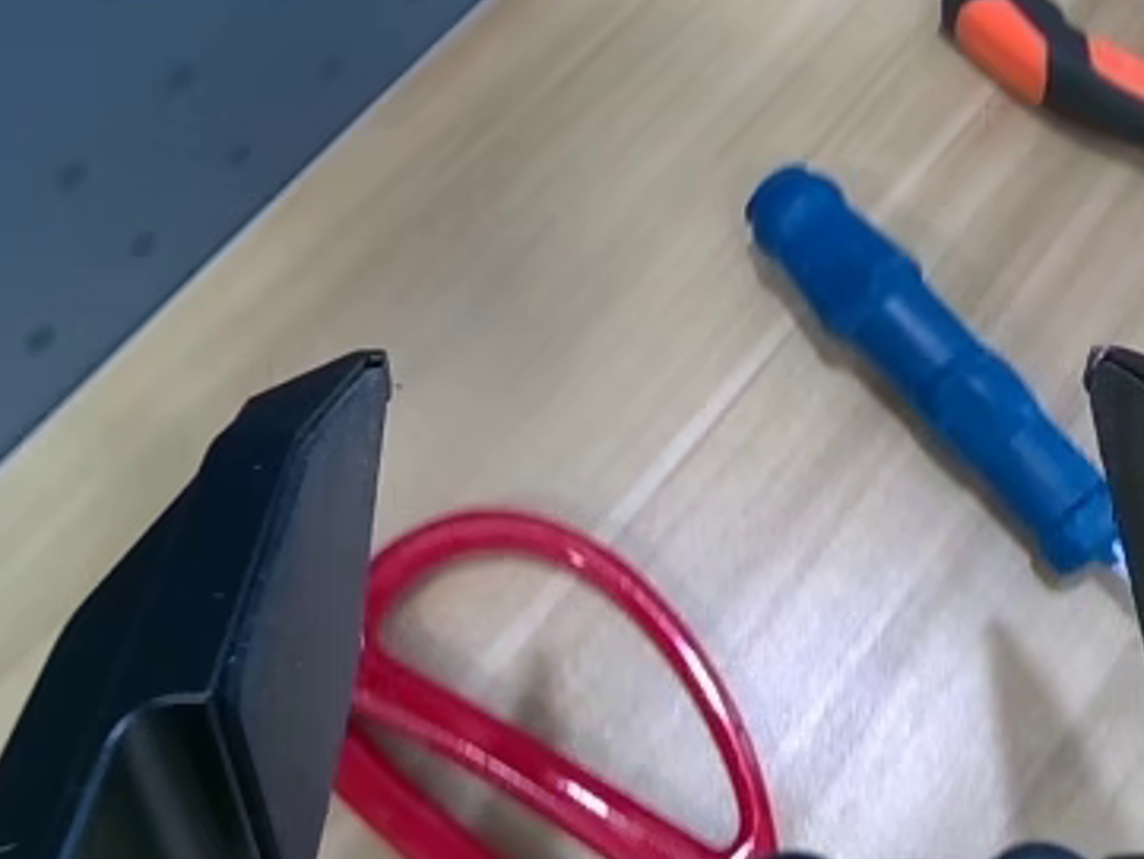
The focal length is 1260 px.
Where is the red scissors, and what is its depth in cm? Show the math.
Position in the image: (400, 698)
Endpoints: (532, 516), (557, 825)
Span in the image = sqrt((557 - 532)^2 + (825 - 516)^2) = 310 px
Real span ≈ 5.4 cm
Depth = focal length * real span / span in the image = 1260 * 5.4 / 310 = 21.9 cm
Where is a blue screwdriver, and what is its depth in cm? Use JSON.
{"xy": [857, 280], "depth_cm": 23.5}
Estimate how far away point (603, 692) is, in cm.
22.1
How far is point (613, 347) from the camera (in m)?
0.247
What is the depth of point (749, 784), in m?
0.210
